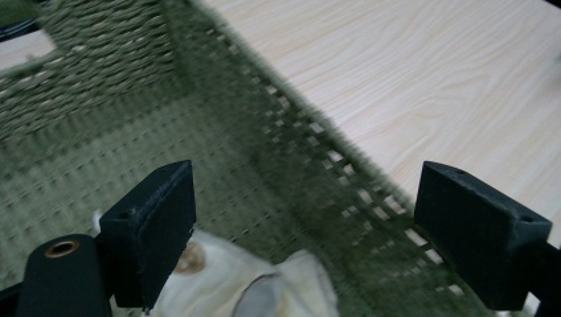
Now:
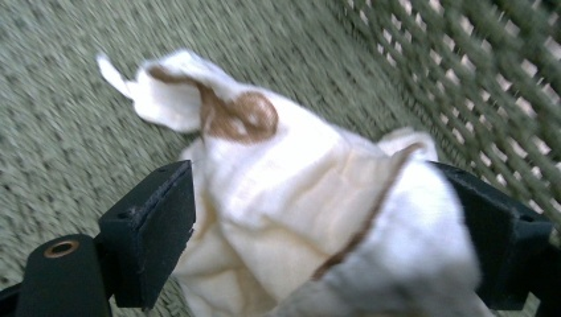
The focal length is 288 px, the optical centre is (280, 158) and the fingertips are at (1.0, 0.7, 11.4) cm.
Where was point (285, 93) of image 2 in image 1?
[220, 230]
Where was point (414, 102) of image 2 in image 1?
[309, 230]
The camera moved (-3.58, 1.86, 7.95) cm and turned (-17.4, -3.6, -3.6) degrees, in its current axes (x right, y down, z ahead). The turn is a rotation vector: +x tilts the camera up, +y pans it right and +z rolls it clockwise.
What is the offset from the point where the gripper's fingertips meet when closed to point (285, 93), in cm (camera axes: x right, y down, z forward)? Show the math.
Same point in image 1: (220, 230)
Lens distortion: small
With the camera's turn undone = (220, 230) rotated by (17.4, 3.6, 3.6) degrees = (239, 138)
Disparity in x = 239 - 285 = -46 px
Pixels from centre = 239 - 280 = -41 px
Depth = (focal length * move right - pixels from centre * move ahead) / disparity = (288 * (-3.58) - (-41) * 7.95) / (-46) = (-1031.04 - (-325.95)) / (-46) = -705.09 / (-46) = 15.3 cm
Right of the camera = (x - centre x) * depth / focal length = (285 - 280) * 15.3 / 288 = 0.3 cm
Down from the camera = (y - centre y) * depth / focal length = (93 - 158) * 15.3 / 288 = -3.5 cm
From the fingertips = (right, down, depth) - fingertips = (0.3, -3.5, 15.3) - (1.0, 0.7, 11.4) = (-0.7, -4.2, 3.9) cm
If I closed now, would that point be between the fingertips? no
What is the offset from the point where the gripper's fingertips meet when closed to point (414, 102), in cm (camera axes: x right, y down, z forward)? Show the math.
Same point in image 1: (309, 230)
Lens distortion: small
With the camera's turn undone = (309, 230) rotated by (17.4, 3.6, 3.6) degrees = (325, 144)
Disparity in x = 325 - 414 = -89 px
Pixels from centre = 325 - 280 = 45 px
Depth = (focal length * move right - pixels from centre * move ahead) / disparity = (288 * (-3.58) - 45 * 7.95) / (-89) = (-1031.04 - 357.75) / (-89) = -1388.79 / (-89) = 15.6 cm
Right of the camera = (x - centre x) * depth / focal length = (414 - 280) * 15.6 / 288 = 7.3 cm
Down from the camera = (y - centre y) * depth / focal length = (102 - 158) * 15.6 / 288 = -3.0 cm
From the fingertips = (right, down, depth) - fingertips = (7.3, -3.0, 15.6) - (1.0, 0.7, 11.4) = (6.3, -3.7, 4.2) cm
If I closed now, would that point be between the fingertips? no
